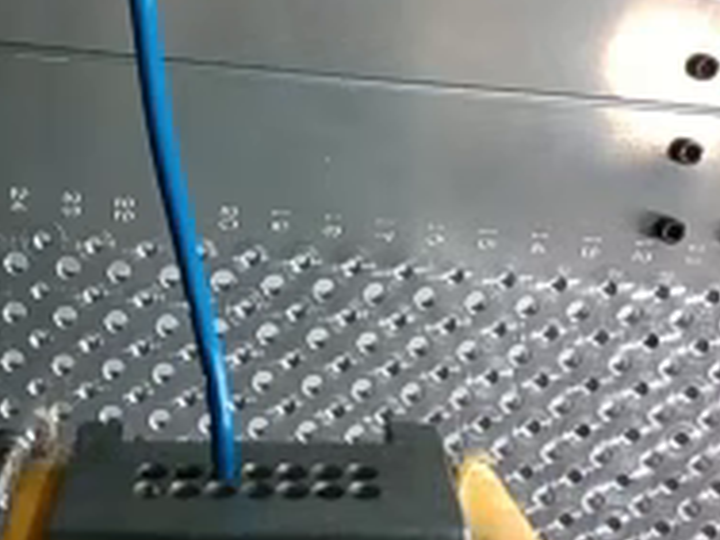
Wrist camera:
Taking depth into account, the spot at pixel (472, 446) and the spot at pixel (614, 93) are 14.7 cm apart.
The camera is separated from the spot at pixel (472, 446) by 47.3 cm.
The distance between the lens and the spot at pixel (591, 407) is 47.4 cm.
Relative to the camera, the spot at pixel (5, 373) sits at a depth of 44.4 cm.
